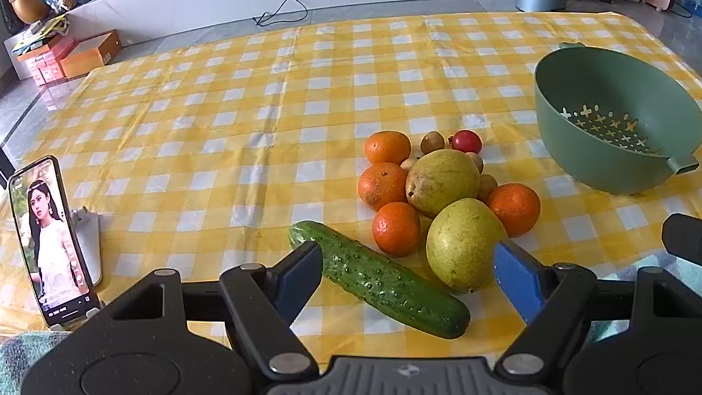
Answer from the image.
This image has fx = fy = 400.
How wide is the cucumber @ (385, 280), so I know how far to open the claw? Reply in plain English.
Around 1.5 inches, I'd say.
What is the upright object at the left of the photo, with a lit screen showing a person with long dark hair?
It is a smartphone propped on a stand.
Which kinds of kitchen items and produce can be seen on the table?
Cucumber, orange and yellow-green round fruits, small brown and red round items, green colander
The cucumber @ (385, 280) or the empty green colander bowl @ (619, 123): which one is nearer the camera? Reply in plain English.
The closer one is the cucumber.
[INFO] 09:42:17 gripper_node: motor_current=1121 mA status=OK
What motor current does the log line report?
1121 mA
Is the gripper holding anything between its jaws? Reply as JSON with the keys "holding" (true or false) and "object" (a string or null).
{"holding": false, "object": null}
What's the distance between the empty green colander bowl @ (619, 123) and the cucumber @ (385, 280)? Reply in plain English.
~14.3 inches
